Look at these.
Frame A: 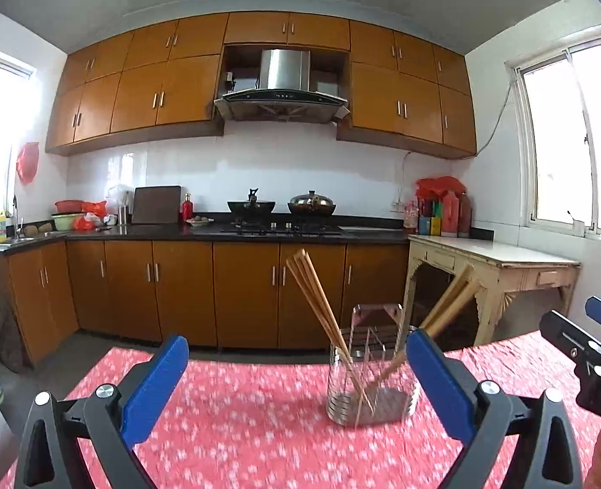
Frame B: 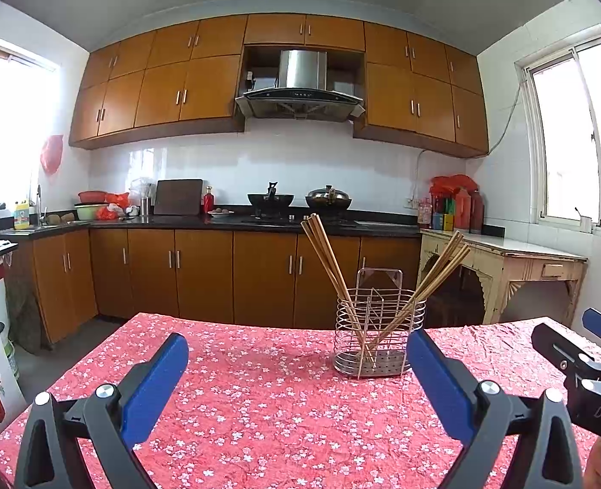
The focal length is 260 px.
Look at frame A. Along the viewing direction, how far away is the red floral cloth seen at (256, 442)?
27 cm
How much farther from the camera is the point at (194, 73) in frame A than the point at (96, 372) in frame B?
111 cm
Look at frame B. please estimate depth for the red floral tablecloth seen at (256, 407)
29 cm
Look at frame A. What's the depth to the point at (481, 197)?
169 cm
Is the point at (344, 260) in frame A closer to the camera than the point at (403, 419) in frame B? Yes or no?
No
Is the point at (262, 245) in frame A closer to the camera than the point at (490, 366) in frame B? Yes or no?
No
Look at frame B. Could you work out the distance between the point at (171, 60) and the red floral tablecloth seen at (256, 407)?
218 cm
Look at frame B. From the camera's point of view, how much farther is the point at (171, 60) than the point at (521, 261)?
72 cm
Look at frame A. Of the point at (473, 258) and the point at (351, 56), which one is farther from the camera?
The point at (351, 56)
